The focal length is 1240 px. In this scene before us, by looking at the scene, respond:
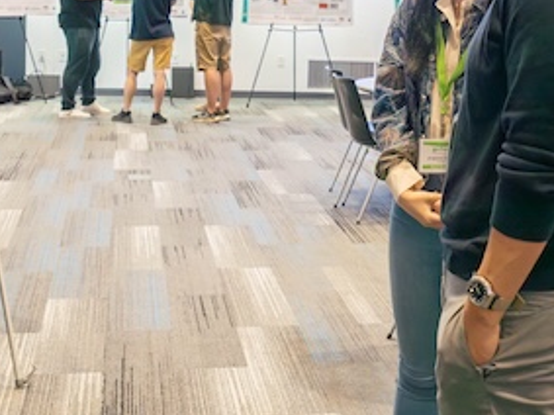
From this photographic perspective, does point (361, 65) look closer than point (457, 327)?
No

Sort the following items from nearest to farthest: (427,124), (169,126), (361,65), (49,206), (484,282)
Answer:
(484,282)
(427,124)
(49,206)
(169,126)
(361,65)

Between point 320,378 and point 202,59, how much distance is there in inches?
263

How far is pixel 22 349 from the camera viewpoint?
429 centimetres

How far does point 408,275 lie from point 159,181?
5137 millimetres

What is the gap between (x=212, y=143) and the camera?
361 inches

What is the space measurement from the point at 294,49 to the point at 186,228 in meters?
6.24

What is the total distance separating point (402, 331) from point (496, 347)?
2.77ft

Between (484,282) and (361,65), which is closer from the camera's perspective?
(484,282)

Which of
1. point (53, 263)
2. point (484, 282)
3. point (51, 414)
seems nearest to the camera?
point (484, 282)

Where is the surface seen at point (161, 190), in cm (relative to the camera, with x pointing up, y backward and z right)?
(10, -719, -65)

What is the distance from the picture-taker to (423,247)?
7.99 feet

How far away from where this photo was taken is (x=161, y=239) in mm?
5917

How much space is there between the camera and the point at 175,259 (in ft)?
18.2

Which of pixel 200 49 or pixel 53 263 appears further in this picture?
pixel 200 49

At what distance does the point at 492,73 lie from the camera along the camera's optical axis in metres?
1.64

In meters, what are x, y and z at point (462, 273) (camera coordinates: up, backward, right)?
(-0.10, -1.77, 0.27)

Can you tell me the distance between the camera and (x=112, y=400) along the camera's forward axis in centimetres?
378

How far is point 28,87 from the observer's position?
38.2 ft

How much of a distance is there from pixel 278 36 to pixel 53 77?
2173 mm

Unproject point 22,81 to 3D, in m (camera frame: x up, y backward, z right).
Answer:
(1.19, -11.93, -2.35)

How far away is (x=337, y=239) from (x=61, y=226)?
4.40ft

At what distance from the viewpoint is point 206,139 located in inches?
368
